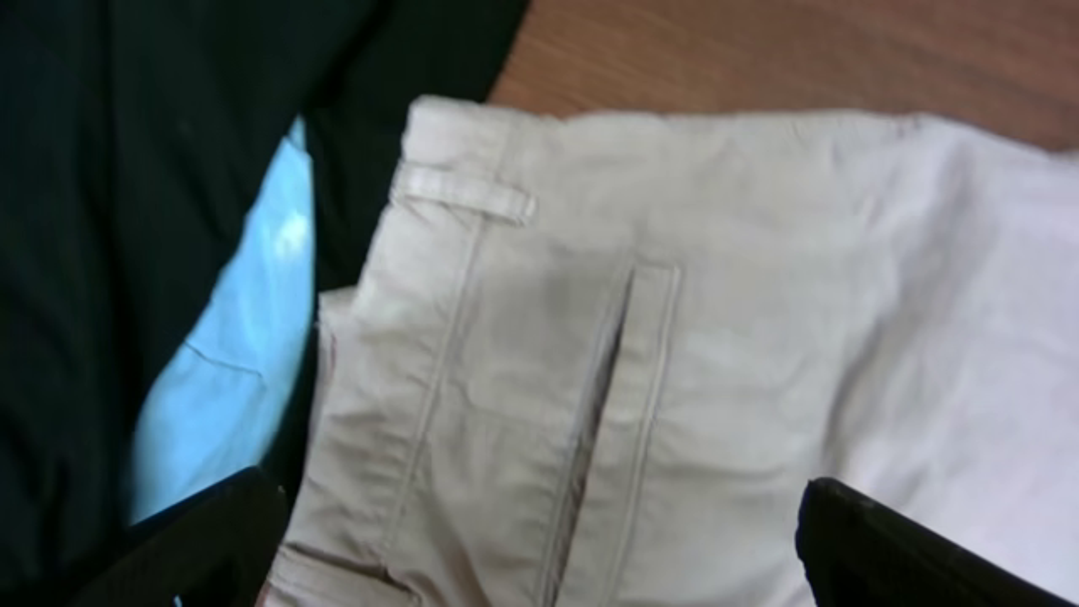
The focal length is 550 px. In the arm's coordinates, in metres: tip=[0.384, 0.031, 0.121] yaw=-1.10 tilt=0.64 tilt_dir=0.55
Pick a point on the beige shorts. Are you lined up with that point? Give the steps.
Beige shorts: at (692, 311)
Going straight down, the gripper lands at: (555, 446)
Error right in the picture ≈ 0.055 m
Error up in the picture ≈ 0.055 m
Picture right, in the arm's axes = (cos(yaw), sin(yaw)) = (cos(-1.10), sin(-1.10)) = (0.454, -0.891)
Picture up, in the arm's axes = (-sin(yaw), cos(yaw)) = (0.891, 0.454)
Move = error right · picture right + error up · picture up = 0.055 · (0.454, -0.891) + 0.055 · (0.891, 0.454) = (0.074, -0.024) m
New position = tip + move = (0.384, 0.031) + (0.074, -0.024) = (0.458, 0.007) m
Length of the move = √(0.074² + (-0.024)²) = 0.078 m
Lined up (within 0.02 m)? 0.078 ≥ 0.02, so no
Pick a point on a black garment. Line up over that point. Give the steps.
Black garment: at (155, 90)
Going straight down, the gripper lands at: (555, 446)
Error right in the picture ≈ -0.160 m
Error up in the picture ≈ 0.138 m
Picture right, in the arm's axes = (cos(yaw), sin(yaw)) = (cos(-1.10), sin(-1.10)) = (0.454, -0.891)
Picture up, in the arm's axes = (-sin(yaw), cos(yaw)) = (0.891, 0.454)
Move = error right · picture right + error up · picture up = -0.160 · (0.454, -0.891) + 0.138 · (0.891, 0.454) = (0.050, 0.205) m
New position = tip + move = (0.384, 0.031) + (0.050, 0.205) = (0.434, 0.236) m
Length of the move = √(0.050² + 0.205²) = 0.211 m
Lined up before moving (within 0.02 m)? 0.211 ≥ 0.02, so no
